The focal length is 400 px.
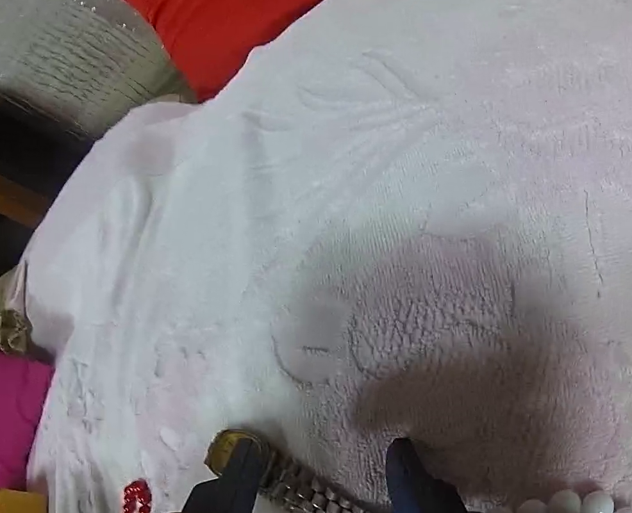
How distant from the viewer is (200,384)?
0.187 metres

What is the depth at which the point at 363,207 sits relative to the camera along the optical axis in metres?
0.170

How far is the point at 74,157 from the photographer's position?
0.844 meters

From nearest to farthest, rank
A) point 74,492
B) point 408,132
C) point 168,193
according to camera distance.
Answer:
point 408,132 < point 74,492 < point 168,193

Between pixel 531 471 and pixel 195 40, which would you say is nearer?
pixel 531 471

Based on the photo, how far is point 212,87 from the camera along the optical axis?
0.555 meters

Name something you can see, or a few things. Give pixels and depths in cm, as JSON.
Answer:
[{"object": "metal watch", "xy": [311, 494], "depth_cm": 11.8}]

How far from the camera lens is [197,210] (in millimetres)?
296

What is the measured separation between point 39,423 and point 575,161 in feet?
2.114

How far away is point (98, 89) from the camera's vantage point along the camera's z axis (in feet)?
2.502

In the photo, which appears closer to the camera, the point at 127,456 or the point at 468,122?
the point at 468,122

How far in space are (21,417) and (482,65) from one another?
652mm

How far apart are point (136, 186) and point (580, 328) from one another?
0.427 m

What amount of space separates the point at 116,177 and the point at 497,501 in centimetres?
48.1

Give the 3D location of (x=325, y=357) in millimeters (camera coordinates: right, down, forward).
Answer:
(4, 37, 144)

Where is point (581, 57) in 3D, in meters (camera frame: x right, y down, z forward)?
(0.119, -0.101, 0.136)

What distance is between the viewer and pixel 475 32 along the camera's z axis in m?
0.189

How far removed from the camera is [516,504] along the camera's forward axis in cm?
8.0
